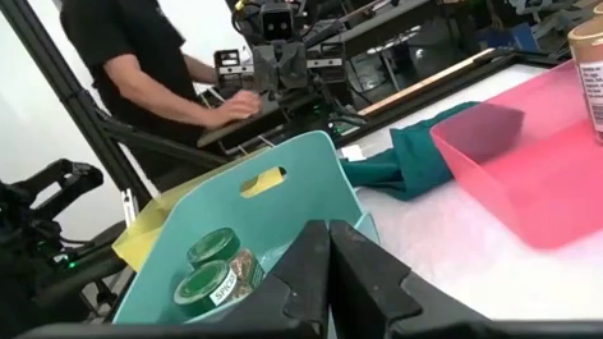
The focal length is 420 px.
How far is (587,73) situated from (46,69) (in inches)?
29.92

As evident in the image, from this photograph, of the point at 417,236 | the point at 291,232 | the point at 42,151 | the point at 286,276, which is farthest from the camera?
the point at 42,151

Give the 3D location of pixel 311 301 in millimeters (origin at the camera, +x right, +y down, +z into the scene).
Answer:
(1, 20, 65)

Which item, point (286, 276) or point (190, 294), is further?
point (190, 294)

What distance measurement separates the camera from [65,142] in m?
2.81

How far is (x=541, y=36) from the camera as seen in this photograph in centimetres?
261.6

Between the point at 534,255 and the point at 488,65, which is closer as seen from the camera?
the point at 534,255

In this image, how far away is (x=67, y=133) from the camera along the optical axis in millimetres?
2803

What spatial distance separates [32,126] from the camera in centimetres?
275.0

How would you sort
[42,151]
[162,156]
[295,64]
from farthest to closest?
1. [42,151]
2. [162,156]
3. [295,64]

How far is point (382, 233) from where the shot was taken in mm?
455

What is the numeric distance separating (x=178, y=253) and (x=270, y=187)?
13.5 centimetres

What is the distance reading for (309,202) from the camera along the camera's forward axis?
1.618 feet

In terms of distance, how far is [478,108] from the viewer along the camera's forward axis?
0.46 metres

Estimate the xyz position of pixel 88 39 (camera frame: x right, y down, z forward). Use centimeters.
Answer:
(-48.6, -29.8, 93.1)

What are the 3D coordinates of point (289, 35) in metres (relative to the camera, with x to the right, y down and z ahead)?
(-0.018, -0.190, 0.585)

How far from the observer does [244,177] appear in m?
0.49

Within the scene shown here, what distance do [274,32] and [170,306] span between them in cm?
40.0

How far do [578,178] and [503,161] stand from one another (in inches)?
6.79

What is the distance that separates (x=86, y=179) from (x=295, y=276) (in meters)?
0.72

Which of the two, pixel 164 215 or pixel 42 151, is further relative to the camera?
pixel 42 151

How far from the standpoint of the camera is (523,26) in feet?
8.62

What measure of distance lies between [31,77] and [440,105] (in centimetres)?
286.9
